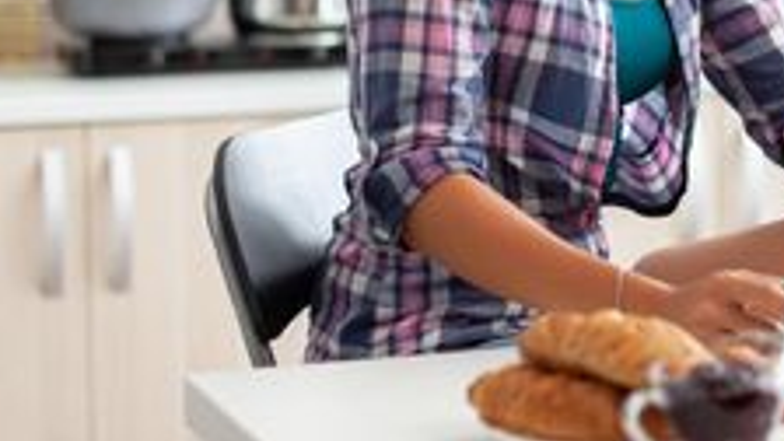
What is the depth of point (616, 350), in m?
1.906
